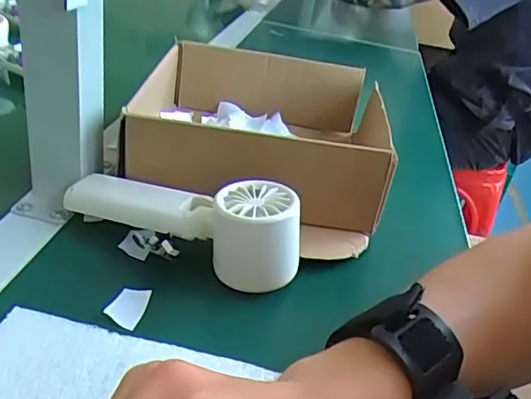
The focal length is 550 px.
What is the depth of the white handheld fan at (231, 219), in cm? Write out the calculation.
Endpoints: (63, 204), (301, 213)
Physical span ≈ 16.1 cm
Span in pixels = √((301 − 63)² + (213 − 204)²) = 238 px
Distance from the camera = focal length × physical span / span in pixels = 550 × 16.1 / 238 = 37.2 cm
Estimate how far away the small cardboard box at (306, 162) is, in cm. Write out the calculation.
Endpoints: (124, 155), (396, 155)
Physical span ≈ 24.9 cm
Span in pixels = 396 − 124 = 272 px
Distance from the camera = focal length × physical span / span in pixels = 550 × 24.9 / 272 = 50.3 cm
